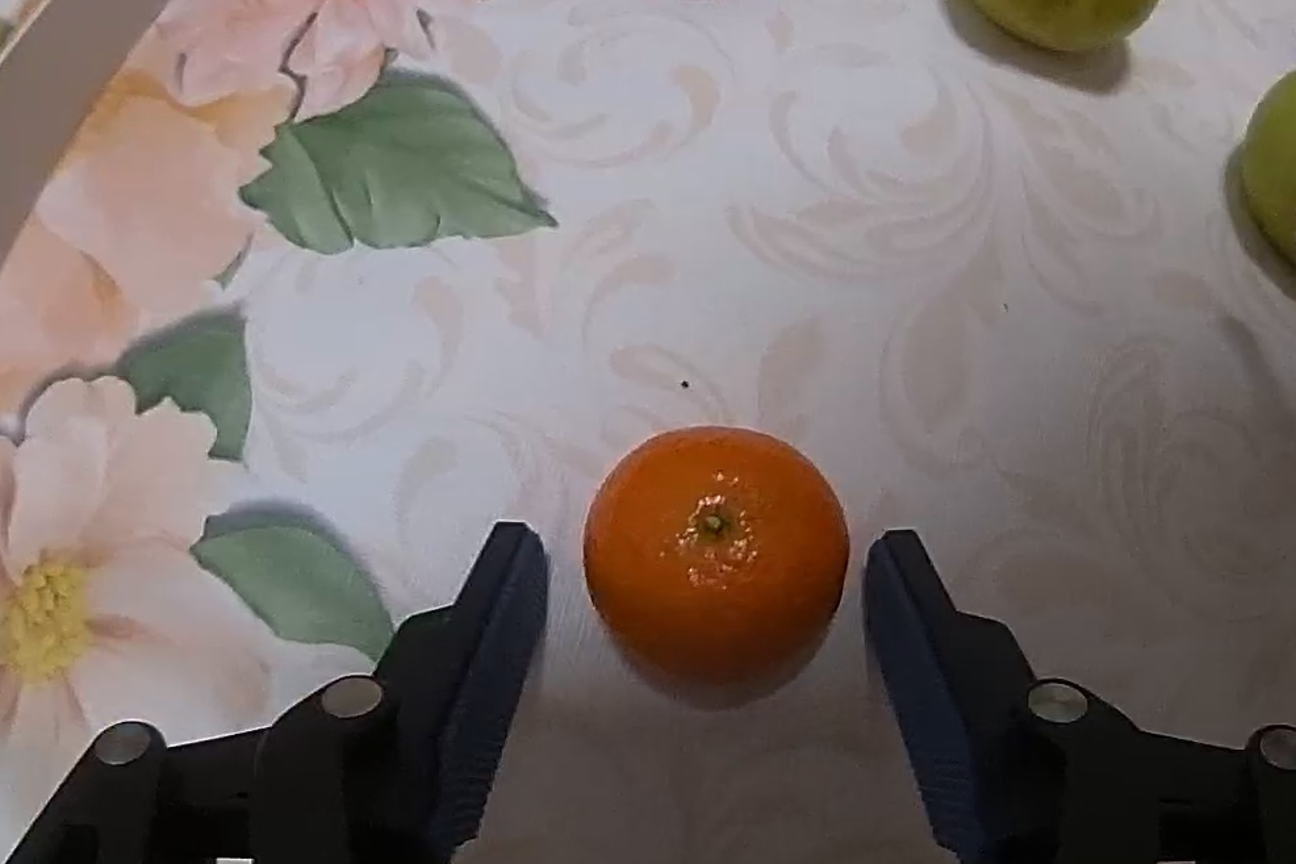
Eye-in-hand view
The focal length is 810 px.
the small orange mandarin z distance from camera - 98 millimeters
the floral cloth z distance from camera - 151 millimeters
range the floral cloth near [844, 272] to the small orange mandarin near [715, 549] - 70 millimeters
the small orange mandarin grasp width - 36 millimeters
